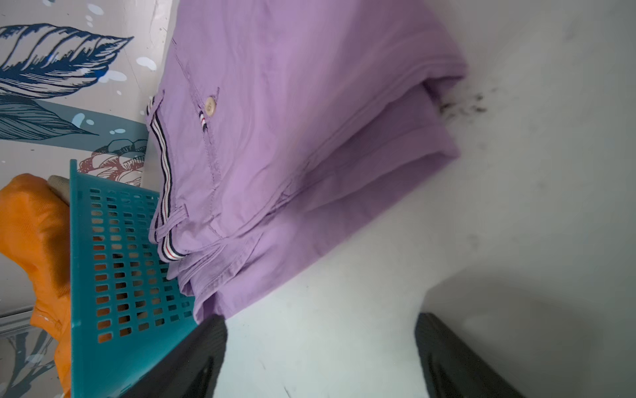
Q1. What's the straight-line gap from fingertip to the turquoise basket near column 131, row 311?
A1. Approximately 0.21m.

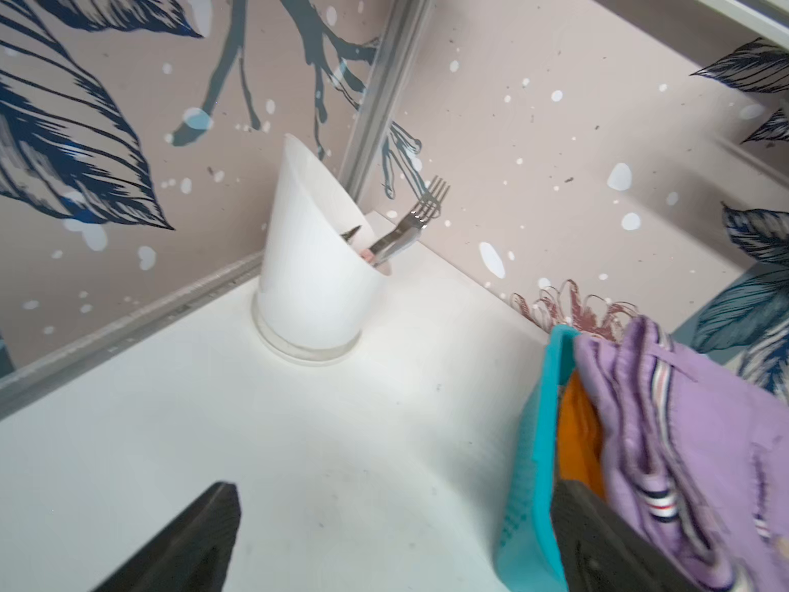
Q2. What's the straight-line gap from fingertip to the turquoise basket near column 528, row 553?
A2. Approximately 0.19m.

